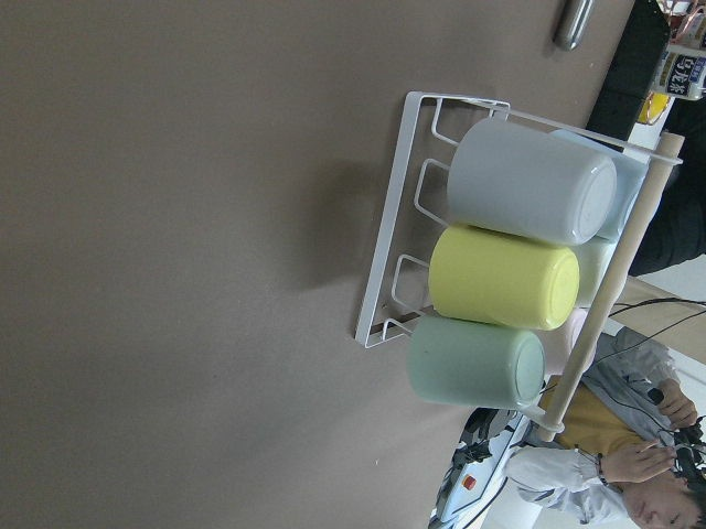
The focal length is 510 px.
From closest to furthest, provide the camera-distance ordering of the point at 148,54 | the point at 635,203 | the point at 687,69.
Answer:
the point at 148,54, the point at 635,203, the point at 687,69

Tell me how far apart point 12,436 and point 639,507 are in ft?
5.227

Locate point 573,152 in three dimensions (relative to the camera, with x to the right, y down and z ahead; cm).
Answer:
(12.7, -6.7, 29.8)

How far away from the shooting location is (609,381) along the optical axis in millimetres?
1598

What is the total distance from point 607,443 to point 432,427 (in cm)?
103.3

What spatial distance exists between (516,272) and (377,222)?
13.6 cm

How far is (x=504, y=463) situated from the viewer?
1.438 metres

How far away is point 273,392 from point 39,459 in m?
0.173

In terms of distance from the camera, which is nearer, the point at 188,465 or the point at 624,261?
the point at 624,261

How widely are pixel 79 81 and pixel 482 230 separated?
0.835 ft

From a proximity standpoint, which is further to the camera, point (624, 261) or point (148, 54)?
point (624, 261)

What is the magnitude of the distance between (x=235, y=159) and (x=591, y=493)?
1581mm

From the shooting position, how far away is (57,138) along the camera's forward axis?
23.7cm

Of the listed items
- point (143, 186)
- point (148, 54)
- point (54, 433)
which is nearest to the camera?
point (148, 54)

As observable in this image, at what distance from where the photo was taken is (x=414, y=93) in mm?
384

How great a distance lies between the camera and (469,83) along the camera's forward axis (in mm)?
433

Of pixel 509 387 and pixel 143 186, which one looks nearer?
pixel 143 186

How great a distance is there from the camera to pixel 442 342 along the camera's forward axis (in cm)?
38.1

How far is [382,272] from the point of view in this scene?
0.440m

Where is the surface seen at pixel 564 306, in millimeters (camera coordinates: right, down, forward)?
(140, 26, 342)

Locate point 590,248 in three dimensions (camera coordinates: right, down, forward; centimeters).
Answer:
(18.0, -1.4, 38.9)

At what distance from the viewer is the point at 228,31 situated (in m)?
0.272

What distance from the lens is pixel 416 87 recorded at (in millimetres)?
390
